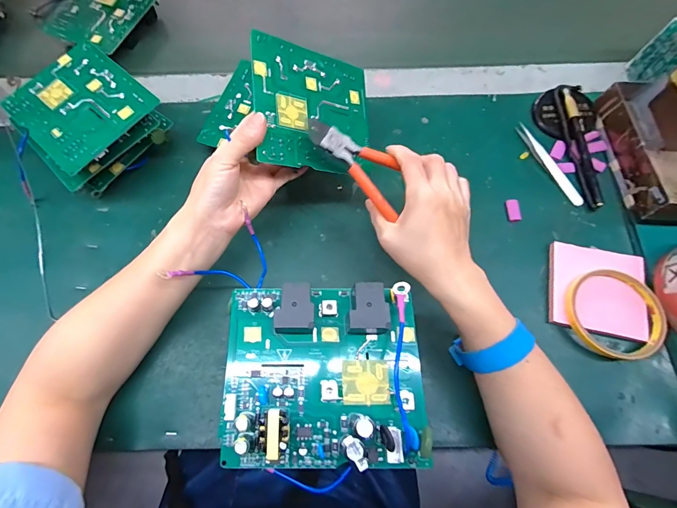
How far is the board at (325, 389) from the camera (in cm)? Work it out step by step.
Edge pixels: (224, 378), (422, 378)
Actual span parallel to the image plane: about 12.9 cm
Span in the image = 422 - 224 = 198 px
Focal length: about 350 px
Distance from the camera = focal length * actual span / span in the image = 350 * 12.9 / 198 = 22.8 cm
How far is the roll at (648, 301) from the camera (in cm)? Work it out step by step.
Edge pixels: (565, 316), (666, 316)
Actual span parallel to the image plane: about 9.8 cm
Span in the image = 666 - 565 = 101 px
Distance from the camera = focal length * actual span / span in the image = 350 * 9.8 / 101 = 34.0 cm
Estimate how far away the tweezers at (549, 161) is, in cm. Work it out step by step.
Edge pixels: (518, 125), (581, 206)
Actual span parallel to the image plane: about 11.9 cm
Span in the image = sqrt((581 - 518)^2 + (206 - 125)^2) = 103 px
Distance from the camera = focal length * actual span / span in the image = 350 * 11.9 / 103 = 40.4 cm
